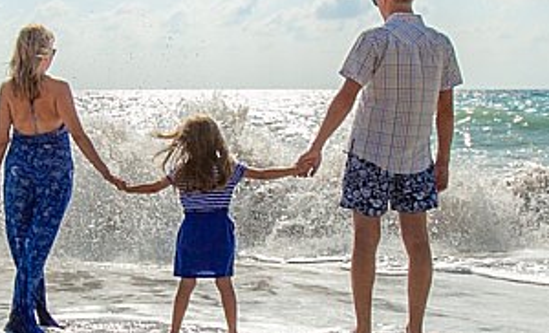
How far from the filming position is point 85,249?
371 inches

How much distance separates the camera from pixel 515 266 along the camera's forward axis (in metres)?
8.58

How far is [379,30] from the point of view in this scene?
510cm

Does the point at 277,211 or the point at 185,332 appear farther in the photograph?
the point at 277,211

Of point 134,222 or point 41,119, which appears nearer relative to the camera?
point 41,119

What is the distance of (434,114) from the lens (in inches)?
206

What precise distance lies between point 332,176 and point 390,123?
6.80 metres

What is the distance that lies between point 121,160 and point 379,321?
19.7ft

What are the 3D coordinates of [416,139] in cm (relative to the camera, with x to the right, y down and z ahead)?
(74, -14, 511)

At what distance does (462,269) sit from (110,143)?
16.8 ft

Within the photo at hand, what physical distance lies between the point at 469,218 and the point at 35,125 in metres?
6.28

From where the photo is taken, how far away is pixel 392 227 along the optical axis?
10.6 m

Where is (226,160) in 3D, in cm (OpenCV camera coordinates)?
(-26, -3, 518)

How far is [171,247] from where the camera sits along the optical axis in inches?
375

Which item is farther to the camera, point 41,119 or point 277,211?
point 277,211

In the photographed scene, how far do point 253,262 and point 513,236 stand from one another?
313 centimetres

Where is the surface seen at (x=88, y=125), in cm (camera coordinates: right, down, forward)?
(-236, -52, 1212)

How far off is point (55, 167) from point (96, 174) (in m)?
4.98

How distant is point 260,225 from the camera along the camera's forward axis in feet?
34.9

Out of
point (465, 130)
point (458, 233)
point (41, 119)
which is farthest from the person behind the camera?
point (465, 130)

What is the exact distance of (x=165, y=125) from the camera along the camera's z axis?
1260 cm

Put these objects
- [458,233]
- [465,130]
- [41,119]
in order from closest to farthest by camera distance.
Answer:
[41,119] < [458,233] < [465,130]

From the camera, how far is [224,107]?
13.5m
